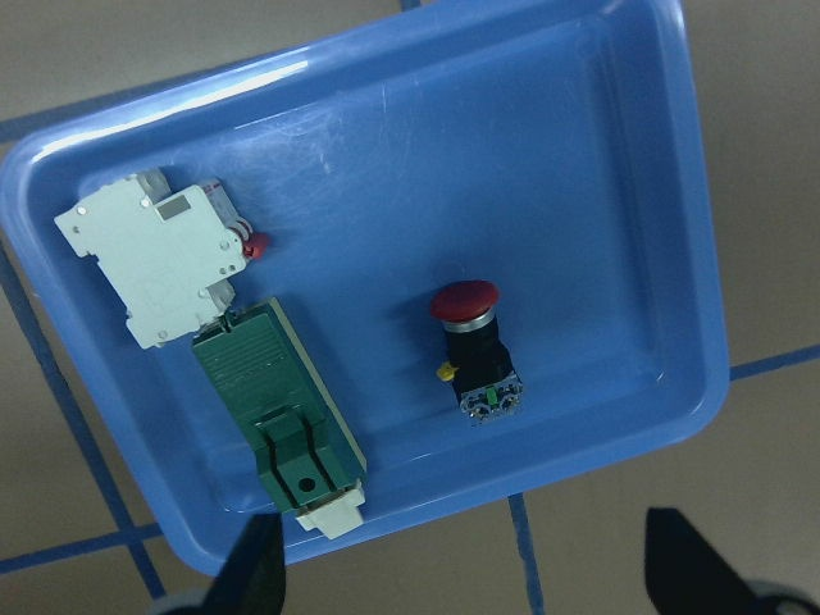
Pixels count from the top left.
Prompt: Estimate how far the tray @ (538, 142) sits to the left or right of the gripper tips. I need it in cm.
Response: 5.3 cm to the right

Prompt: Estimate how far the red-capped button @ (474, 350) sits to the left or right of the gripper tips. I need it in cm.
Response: 1.9 cm to the right

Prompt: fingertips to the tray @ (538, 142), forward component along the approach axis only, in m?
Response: 0.173 m

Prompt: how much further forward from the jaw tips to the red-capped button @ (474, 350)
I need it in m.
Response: 0.159 m

